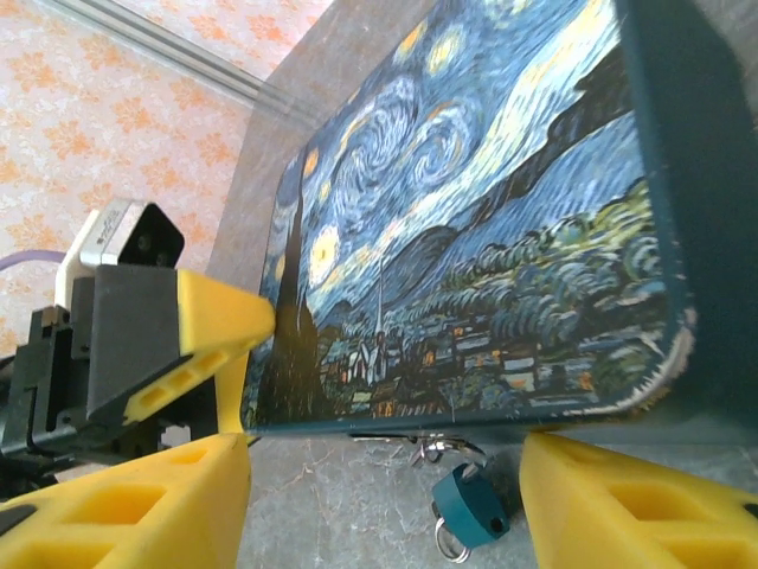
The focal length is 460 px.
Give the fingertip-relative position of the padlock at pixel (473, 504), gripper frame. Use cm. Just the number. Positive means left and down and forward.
-2.9, 6.0, 3.6
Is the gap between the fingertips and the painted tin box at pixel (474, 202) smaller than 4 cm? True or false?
false
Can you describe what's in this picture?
Yellow-fingered robot grippers are close to a dark box decorated with a swirling night sky over a village, with a small teal lock below it and floral wallpaper behind.
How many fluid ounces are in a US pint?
16 fluid ounces
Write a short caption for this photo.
Robot grippers by a swirling night-sky picture
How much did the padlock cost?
The photo doesn't show what the padlock cost.
